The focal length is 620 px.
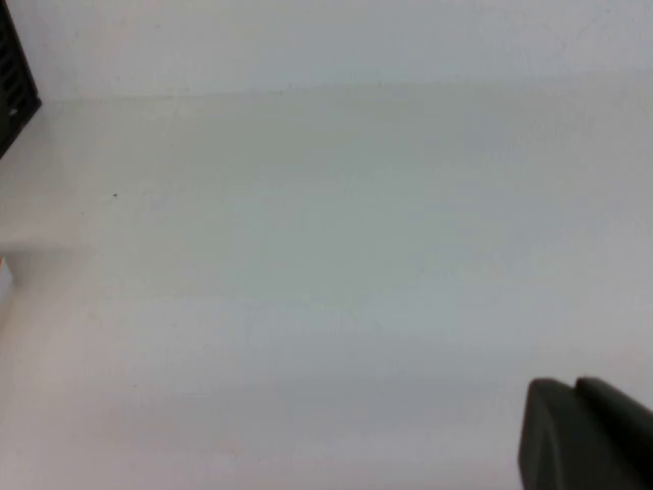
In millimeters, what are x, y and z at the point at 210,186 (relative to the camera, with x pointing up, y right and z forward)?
(54, -85, 461)

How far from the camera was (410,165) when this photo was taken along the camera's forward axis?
18.57 inches

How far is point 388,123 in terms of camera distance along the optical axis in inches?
20.58

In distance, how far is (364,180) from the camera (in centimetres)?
45.8

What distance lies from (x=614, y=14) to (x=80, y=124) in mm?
473

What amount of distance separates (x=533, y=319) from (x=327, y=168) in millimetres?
199

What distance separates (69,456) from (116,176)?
24.6cm

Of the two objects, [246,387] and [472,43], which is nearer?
[246,387]

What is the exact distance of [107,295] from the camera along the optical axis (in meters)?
0.374

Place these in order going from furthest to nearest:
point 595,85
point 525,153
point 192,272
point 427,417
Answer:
point 595,85 > point 525,153 > point 192,272 > point 427,417

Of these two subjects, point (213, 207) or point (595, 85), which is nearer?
point (213, 207)

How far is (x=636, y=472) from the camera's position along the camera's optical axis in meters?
0.084

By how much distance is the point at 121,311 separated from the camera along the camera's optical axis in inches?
14.27

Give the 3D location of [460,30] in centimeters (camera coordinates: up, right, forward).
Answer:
(20.0, 11.9, 54.5)

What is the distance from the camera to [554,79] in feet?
1.870

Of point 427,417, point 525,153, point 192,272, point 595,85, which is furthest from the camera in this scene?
point 595,85

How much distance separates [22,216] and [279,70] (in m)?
0.257

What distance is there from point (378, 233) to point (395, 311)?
0.074m

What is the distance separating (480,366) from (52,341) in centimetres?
23.3

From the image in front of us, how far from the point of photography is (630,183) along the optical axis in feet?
1.447

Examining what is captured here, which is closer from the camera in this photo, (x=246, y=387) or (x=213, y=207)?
(x=246, y=387)

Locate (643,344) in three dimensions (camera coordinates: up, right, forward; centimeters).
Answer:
(-4.5, 16.8, 32.9)

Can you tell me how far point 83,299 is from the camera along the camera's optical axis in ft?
1.219
